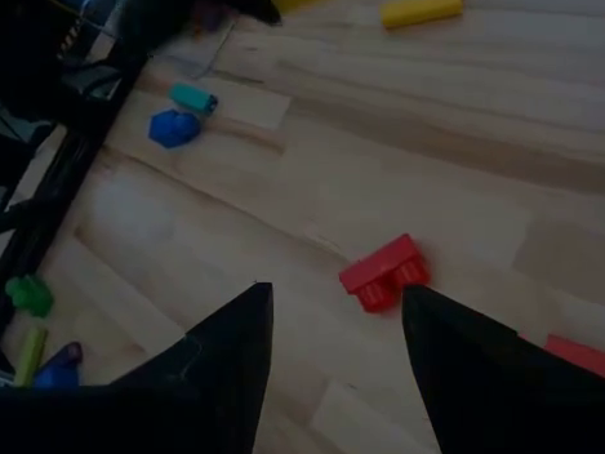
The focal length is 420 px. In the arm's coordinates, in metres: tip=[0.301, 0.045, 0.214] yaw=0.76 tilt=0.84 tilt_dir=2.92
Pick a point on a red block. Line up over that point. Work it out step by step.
Red block: pixel (387, 274)
Where the gripper would land: (487, 338)
Offset right in the image ≈ -0.061 m
Offset up in the image ≈ 0.048 m
Image right, in the arm's axes = (cos(yaw), sin(yaw)) = (cos(0.76), sin(0.76)) = (0.725, 0.689)
Image up, in the arm's axes = (-sin(yaw), cos(yaw)) = (-0.689, 0.725)
Move = offset right * image right + offset up * image up = -0.061 * (0.725, 0.689) + 0.048 * (-0.689, 0.725) = (-0.077, -0.007) m
New position = tip + move = (0.301, 0.045) + (-0.077, -0.007) = (0.224, 0.038) m
Distance to move = sqrt((-0.077)^2 + (-0.007)^2) = 0.077 m
Lined up to begin with (within 0.02 m)? 0.077 >= 0.02, so no
